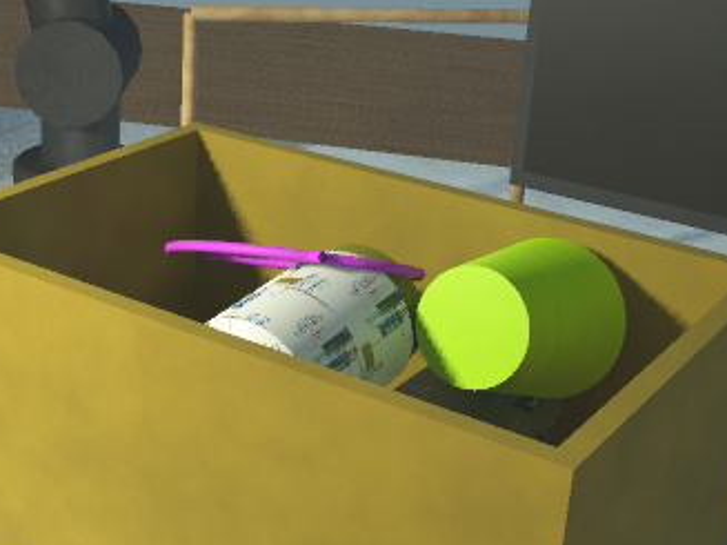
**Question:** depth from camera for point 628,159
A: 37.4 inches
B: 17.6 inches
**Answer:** A

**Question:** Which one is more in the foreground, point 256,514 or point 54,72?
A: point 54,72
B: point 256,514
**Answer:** B

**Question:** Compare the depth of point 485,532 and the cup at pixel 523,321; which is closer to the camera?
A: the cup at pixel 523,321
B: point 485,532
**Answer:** B

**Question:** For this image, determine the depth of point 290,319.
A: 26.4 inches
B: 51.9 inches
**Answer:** A

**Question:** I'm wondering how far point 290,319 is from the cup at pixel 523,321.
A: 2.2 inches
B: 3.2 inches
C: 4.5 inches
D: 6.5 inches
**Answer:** C

